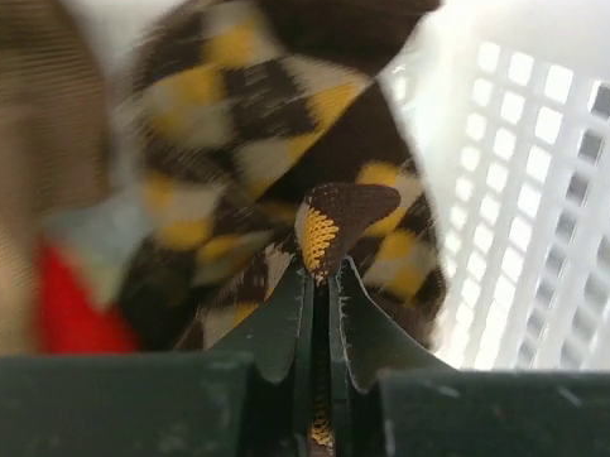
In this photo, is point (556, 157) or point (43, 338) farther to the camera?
point (556, 157)

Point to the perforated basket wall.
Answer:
(592, 157)

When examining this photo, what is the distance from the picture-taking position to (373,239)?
16.2 centimetres

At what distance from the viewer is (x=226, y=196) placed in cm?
15.7

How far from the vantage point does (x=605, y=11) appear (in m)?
0.157

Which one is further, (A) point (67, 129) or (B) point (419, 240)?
(B) point (419, 240)

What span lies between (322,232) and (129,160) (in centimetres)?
6.8

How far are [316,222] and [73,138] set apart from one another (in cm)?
7.5

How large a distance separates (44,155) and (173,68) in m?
0.043

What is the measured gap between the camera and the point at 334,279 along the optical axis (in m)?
0.122

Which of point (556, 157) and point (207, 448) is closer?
point (207, 448)

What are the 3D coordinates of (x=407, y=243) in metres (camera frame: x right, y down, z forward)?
(0.035, 0.005, 0.168)

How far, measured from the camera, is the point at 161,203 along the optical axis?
0.515 ft

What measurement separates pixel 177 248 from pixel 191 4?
7.5cm

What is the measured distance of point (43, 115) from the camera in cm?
13.6

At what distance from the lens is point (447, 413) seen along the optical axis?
0.104 ft

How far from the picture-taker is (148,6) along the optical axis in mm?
148

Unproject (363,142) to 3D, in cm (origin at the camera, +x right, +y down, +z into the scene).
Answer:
(1.9, -2.8, 15.8)
